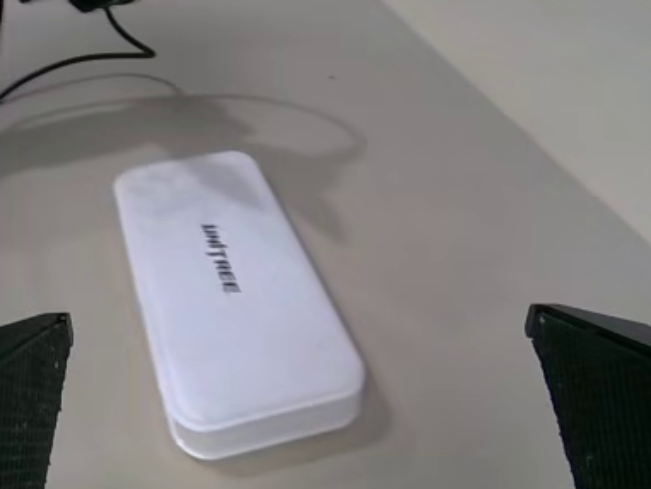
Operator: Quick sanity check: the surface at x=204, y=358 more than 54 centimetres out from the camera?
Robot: No
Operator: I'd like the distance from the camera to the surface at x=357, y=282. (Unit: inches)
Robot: 14.5 inches
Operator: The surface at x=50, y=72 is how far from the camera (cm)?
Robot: 53.1 centimetres
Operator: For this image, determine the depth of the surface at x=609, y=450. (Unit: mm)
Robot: 84 millimetres
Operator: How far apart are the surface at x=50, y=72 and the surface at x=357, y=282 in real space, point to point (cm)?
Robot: 33.3 centimetres
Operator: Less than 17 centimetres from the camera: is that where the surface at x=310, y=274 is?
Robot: No
